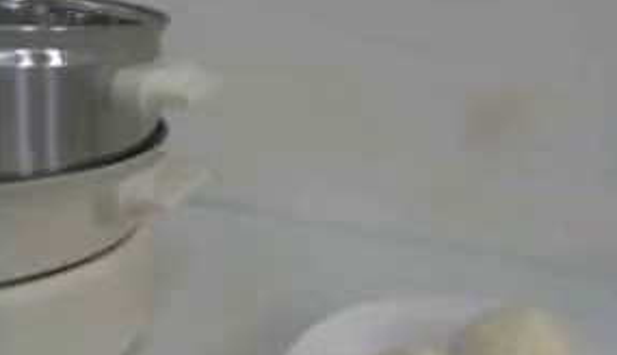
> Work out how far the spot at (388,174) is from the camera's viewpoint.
0.743 m
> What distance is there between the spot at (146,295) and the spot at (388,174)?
0.338 m
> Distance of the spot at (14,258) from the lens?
0.367 m
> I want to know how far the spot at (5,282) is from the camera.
0.371 m
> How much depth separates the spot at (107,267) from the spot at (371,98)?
0.309 m
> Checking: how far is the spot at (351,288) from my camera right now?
0.617 m
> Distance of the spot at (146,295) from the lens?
0.478 m
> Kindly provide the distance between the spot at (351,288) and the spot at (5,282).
0.319 m
